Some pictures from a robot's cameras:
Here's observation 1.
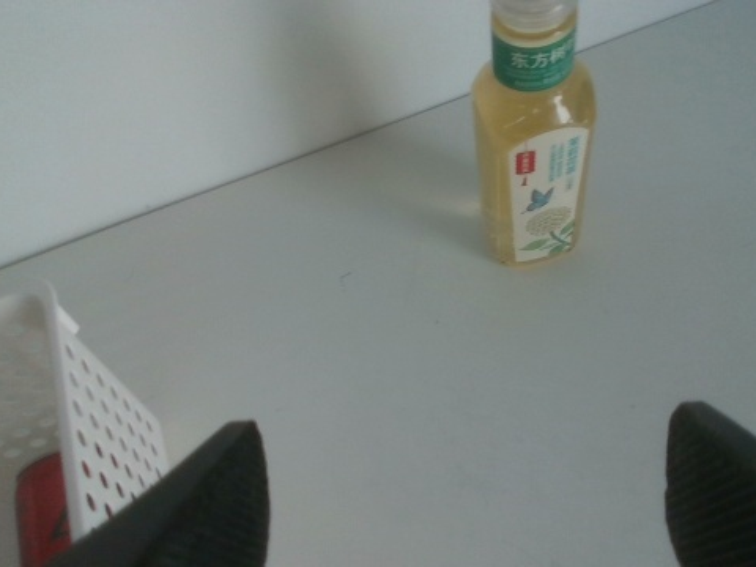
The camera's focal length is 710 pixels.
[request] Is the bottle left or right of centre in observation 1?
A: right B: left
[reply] A
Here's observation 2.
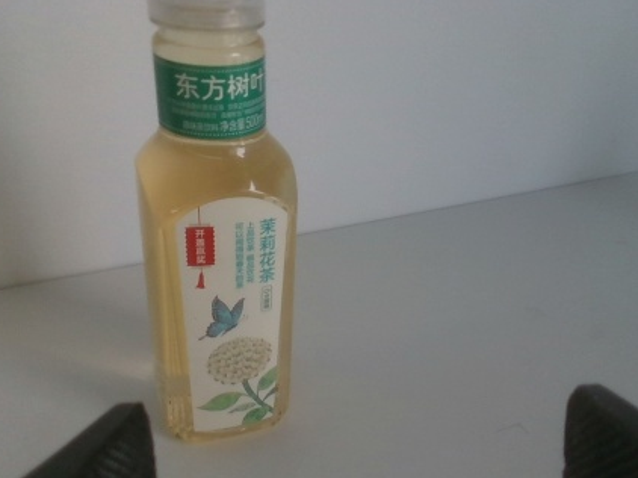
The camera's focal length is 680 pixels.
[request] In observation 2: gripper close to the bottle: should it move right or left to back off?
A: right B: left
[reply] A
